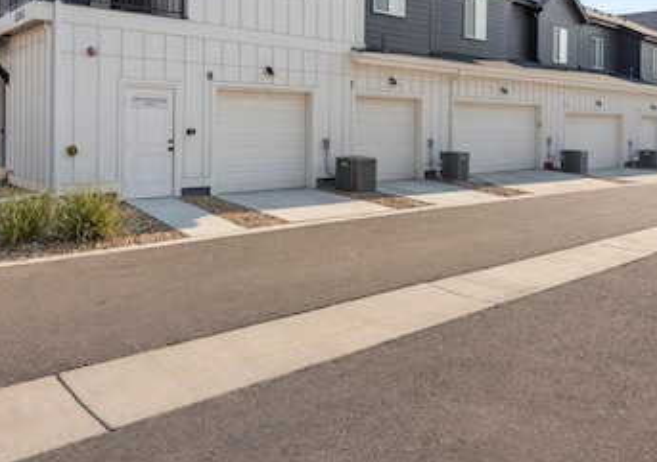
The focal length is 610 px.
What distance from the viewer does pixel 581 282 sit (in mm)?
7034

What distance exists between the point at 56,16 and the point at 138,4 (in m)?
3.21

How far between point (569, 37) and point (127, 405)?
83.6ft

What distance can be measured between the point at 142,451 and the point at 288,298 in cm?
294

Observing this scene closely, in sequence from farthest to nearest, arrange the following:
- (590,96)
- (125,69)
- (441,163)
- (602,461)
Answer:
1. (590,96)
2. (441,163)
3. (125,69)
4. (602,461)

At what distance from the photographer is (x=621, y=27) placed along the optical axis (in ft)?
93.0

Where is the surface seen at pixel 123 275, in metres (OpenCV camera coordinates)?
(-2.36, 0.48, 7.09)

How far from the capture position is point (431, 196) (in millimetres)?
14367

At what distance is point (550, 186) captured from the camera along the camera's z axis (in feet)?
55.9

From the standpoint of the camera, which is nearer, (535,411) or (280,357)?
(535,411)

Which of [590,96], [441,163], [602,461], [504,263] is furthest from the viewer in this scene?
[590,96]

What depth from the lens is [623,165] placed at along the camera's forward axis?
24875 millimetres

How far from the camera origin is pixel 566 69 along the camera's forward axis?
2418cm

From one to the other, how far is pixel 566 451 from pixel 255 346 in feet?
7.87

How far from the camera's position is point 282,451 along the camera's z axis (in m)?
3.45

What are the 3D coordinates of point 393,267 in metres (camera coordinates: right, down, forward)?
(0.80, 0.42, 7.63)

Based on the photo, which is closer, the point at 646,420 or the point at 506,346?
the point at 646,420

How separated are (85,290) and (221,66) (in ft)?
24.7

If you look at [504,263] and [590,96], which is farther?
[590,96]

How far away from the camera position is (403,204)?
1322 centimetres

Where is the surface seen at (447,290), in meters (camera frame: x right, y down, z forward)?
(1.26, 0.61, 6.64)

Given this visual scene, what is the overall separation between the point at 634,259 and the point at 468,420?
5.50 meters

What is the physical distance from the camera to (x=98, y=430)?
367 centimetres
